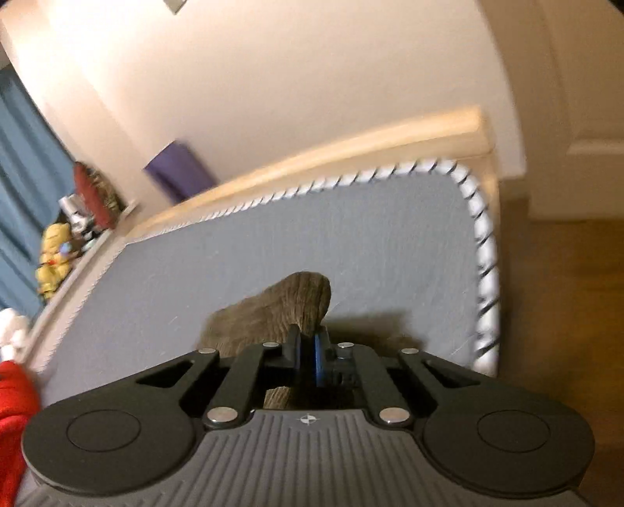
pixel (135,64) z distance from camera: 910 millimetres
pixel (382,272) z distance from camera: 268 millimetres
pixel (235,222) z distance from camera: 570 millimetres
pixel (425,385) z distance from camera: 66 millimetres
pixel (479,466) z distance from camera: 37 millimetres
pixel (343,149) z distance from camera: 414 millimetres
